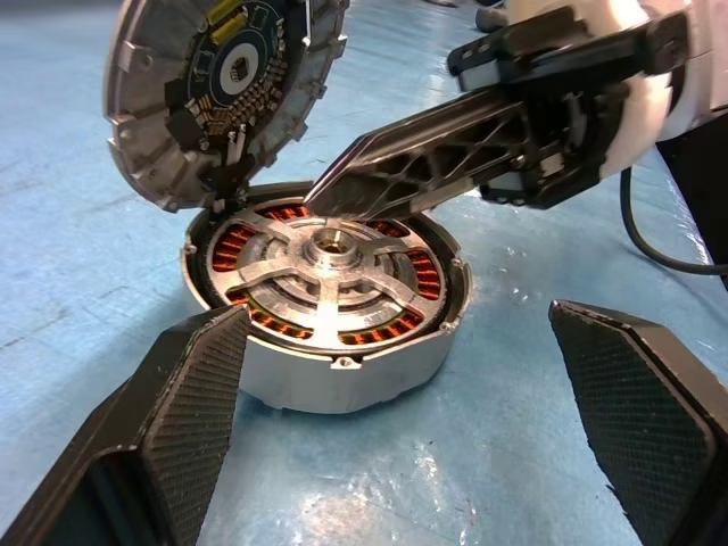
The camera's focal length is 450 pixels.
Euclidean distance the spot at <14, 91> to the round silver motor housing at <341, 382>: 302 millimeters
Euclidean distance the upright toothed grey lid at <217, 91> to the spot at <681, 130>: 170 millimeters
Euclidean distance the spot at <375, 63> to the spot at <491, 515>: 493 millimeters
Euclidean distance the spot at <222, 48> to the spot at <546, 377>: 152 millimeters
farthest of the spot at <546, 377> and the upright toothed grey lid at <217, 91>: The spot at <546, 377>
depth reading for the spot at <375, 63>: 506 millimeters
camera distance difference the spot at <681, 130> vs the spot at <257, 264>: 35 millimeters
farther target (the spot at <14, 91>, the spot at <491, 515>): The spot at <14, 91>
